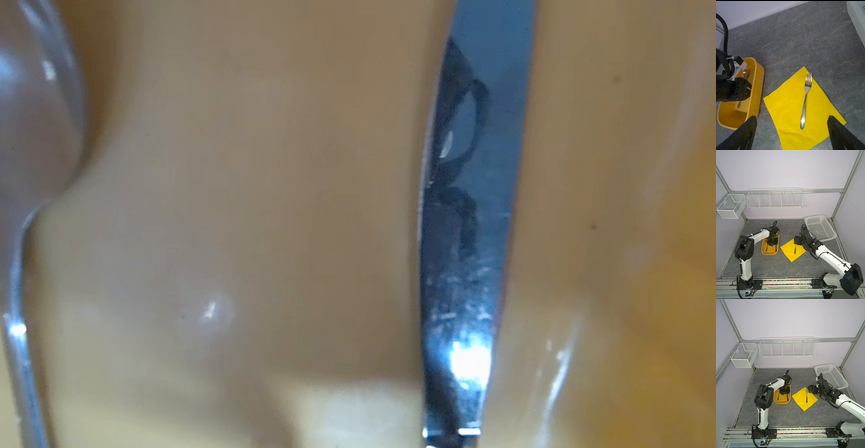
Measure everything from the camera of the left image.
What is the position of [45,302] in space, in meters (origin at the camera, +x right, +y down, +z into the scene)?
(-0.060, 0.014, 0.086)

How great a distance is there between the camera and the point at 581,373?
90mm

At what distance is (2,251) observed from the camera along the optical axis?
8.1 cm

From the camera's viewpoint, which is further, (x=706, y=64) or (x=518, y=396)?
(x=518, y=396)

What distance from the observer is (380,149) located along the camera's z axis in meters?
0.074

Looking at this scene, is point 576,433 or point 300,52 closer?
point 300,52

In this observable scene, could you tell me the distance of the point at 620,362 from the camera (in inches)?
3.41

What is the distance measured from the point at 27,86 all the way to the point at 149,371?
5.5 centimetres

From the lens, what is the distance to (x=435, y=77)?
0.070 m

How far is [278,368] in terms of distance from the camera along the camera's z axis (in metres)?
0.092

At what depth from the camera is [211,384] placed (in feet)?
0.306

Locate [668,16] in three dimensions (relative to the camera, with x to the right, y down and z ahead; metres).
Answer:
(0.047, -0.029, 0.068)

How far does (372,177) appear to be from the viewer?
76 mm

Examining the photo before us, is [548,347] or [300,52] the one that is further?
[548,347]

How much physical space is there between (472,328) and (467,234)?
0.019 m

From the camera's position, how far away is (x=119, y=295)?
0.085 m

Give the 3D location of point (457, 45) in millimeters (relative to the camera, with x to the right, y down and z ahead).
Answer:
(15, -25, 67)

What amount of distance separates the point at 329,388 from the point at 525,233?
0.050 meters

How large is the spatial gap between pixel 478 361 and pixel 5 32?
0.295ft

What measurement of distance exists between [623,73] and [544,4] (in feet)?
0.056

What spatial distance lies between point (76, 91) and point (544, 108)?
0.235 ft
